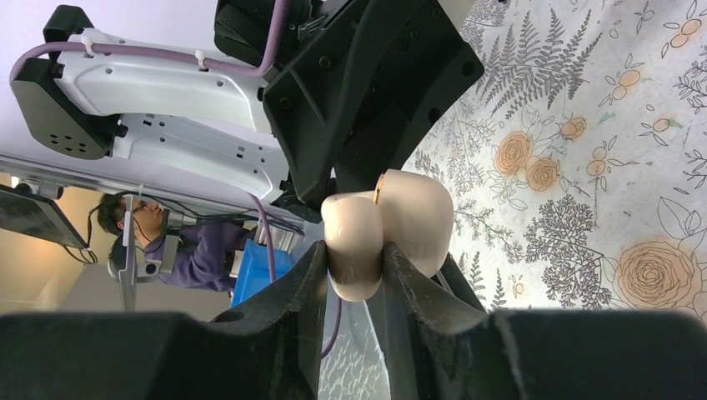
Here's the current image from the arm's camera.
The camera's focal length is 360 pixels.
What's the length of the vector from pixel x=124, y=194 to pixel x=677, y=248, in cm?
approximately 89.2 centimeters
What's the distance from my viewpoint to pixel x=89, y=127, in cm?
approximately 34.3 centimeters
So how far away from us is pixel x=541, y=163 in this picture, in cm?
approximately 28.3 centimeters
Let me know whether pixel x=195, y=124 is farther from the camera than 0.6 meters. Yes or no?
no
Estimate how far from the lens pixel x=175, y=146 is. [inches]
approximately 16.1 inches
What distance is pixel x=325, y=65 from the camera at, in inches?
approximately 7.3 inches
